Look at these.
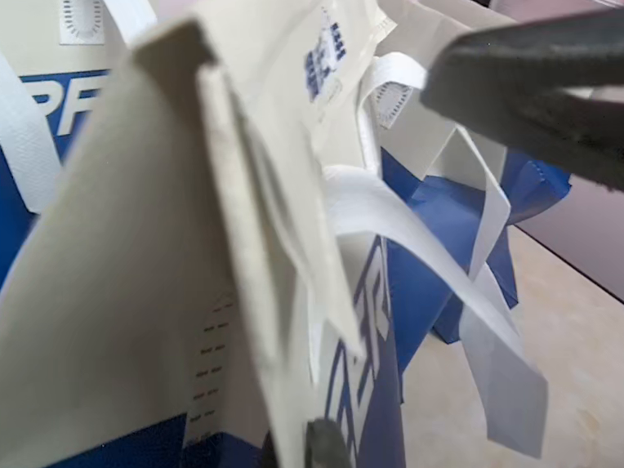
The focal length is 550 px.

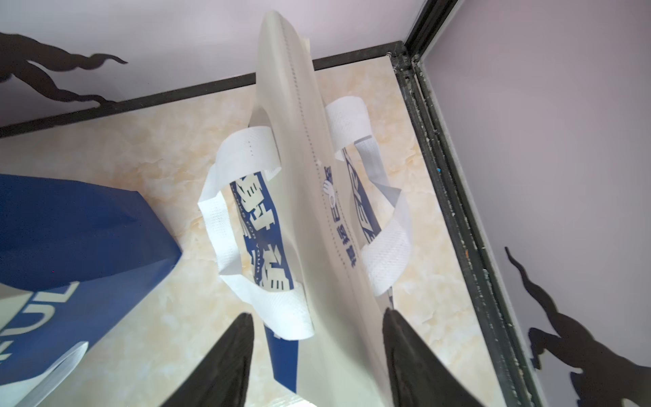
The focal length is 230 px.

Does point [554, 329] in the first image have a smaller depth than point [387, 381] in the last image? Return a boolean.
false
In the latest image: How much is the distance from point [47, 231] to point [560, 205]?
about 52.5cm
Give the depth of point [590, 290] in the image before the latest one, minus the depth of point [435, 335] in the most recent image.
32.2cm
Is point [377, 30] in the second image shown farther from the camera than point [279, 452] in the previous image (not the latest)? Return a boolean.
true
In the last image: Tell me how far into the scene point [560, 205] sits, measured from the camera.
about 28.2cm
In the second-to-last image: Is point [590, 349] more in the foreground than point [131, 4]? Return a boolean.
false
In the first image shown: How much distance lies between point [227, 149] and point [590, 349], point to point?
about 57.8cm
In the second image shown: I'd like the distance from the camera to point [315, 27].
about 37.2cm
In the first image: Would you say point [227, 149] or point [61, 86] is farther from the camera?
point [61, 86]
